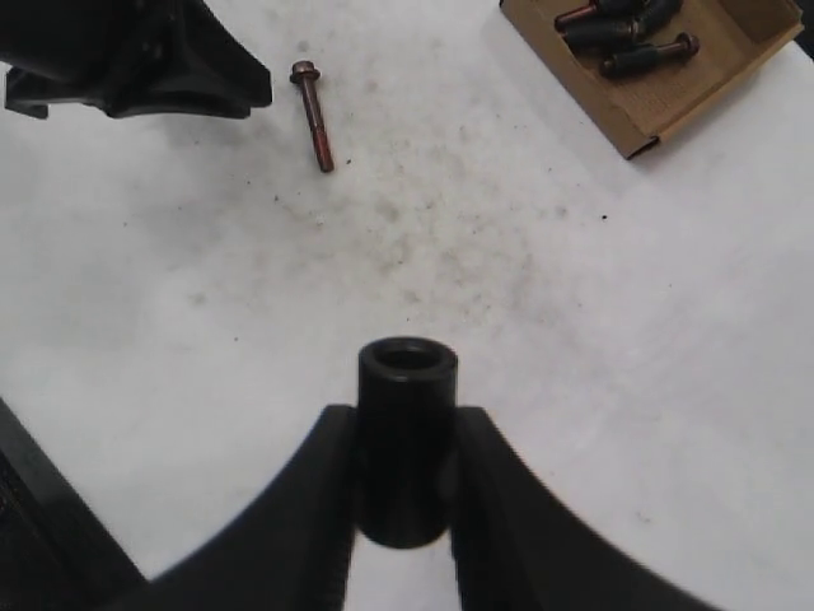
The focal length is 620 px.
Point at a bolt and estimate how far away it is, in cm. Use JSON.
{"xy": [307, 75], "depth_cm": 42.0}
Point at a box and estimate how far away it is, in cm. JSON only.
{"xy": [640, 111], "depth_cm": 46.0}
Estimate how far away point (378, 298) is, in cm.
41.3
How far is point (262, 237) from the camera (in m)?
0.410
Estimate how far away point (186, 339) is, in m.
0.393
